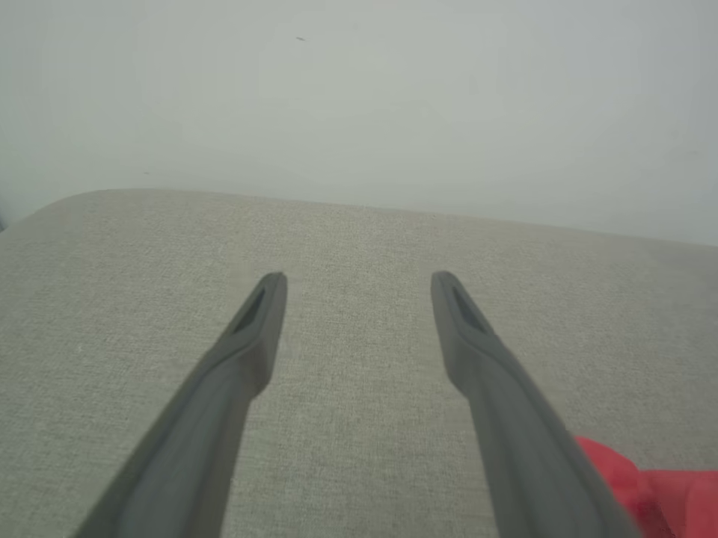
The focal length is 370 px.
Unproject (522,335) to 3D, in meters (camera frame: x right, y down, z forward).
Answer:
(0.127, 0.051, 0.280)

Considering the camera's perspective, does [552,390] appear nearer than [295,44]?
Yes

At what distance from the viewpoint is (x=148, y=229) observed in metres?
0.379

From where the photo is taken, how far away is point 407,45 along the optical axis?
0.509 metres

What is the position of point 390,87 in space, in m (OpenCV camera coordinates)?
(0.047, -0.278, 0.544)

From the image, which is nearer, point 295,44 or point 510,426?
point 510,426

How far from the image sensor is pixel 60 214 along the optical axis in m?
0.408

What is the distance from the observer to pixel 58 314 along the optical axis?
27.5 cm

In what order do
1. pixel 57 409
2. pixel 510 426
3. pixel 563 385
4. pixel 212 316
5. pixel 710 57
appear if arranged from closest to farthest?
pixel 510 426 → pixel 57 409 → pixel 563 385 → pixel 212 316 → pixel 710 57

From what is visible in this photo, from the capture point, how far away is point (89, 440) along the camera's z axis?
203 millimetres

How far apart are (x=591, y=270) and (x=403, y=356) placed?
238 mm

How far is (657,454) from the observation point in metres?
0.211

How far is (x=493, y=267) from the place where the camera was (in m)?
0.353

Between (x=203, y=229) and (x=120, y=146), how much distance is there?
39.8cm

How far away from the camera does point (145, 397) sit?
224 mm

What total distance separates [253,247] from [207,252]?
0.041 metres

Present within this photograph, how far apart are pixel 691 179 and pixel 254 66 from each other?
752 millimetres

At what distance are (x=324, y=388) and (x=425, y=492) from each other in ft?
0.271

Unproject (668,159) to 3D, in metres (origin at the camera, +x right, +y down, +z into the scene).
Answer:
(0.520, -0.184, 0.576)

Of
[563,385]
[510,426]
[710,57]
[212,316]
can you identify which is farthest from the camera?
[710,57]

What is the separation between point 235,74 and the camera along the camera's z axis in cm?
55.0

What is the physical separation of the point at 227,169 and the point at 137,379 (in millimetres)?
487

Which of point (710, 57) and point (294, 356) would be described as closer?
point (294, 356)
